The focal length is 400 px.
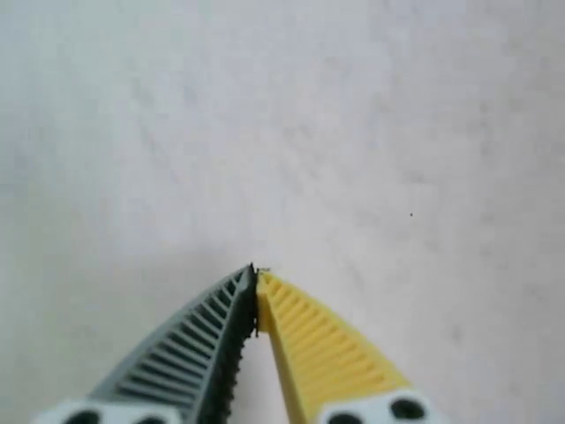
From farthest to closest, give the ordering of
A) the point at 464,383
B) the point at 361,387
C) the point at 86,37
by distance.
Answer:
1. the point at 86,37
2. the point at 464,383
3. the point at 361,387

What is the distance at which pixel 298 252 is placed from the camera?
0.149m

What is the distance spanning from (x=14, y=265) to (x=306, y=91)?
0.451 feet

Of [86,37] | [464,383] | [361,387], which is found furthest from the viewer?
[86,37]

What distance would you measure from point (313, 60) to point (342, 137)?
0.037 metres

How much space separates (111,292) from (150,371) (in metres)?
0.076

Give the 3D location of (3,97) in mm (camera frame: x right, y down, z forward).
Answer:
(-128, -53, 182)

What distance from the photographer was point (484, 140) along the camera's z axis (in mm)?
151

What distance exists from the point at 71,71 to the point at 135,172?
0.061 meters

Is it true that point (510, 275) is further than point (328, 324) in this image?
Yes

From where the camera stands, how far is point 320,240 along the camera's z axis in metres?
0.149

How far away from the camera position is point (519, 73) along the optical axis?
155 mm

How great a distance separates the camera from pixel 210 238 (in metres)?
0.154

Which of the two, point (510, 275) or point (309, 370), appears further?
point (510, 275)

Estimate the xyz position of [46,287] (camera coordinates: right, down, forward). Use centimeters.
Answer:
(-9.3, 2.9, 15.7)

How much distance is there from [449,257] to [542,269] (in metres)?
0.031

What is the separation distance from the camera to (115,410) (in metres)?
0.074

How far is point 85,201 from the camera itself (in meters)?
0.163

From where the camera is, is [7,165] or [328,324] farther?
[7,165]

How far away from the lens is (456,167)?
0.150 metres

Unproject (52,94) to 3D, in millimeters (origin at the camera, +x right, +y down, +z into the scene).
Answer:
(-103, -53, 178)

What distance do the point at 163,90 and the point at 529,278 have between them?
0.523ft

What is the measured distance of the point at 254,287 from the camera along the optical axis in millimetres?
123
